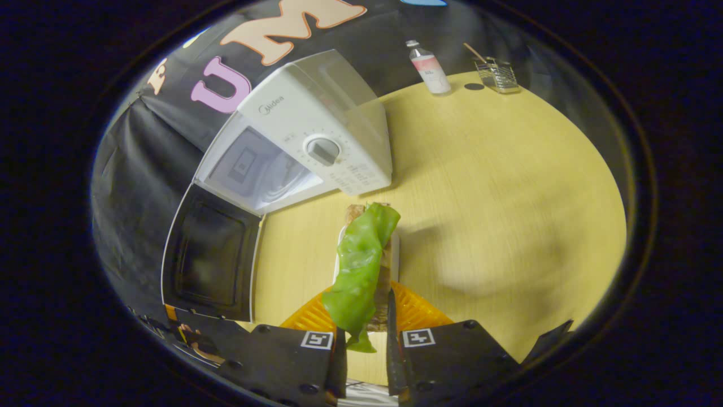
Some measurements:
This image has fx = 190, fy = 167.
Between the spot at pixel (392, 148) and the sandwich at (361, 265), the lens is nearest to the sandwich at (361, 265).
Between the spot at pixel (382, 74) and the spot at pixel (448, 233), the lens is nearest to the spot at pixel (448, 233).
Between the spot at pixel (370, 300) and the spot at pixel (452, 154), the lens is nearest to the spot at pixel (370, 300).
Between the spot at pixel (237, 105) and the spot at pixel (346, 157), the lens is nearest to the spot at pixel (346, 157).
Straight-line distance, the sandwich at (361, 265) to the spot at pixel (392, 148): 28.4 centimetres.
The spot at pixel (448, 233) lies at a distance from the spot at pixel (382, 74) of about 50.0 centimetres.
